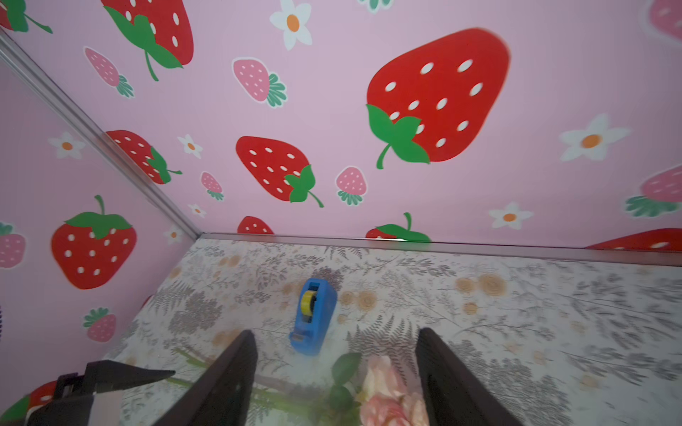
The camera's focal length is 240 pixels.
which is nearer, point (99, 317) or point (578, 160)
point (578, 160)
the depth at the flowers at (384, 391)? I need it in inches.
~12 inches
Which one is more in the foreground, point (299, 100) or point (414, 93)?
point (414, 93)
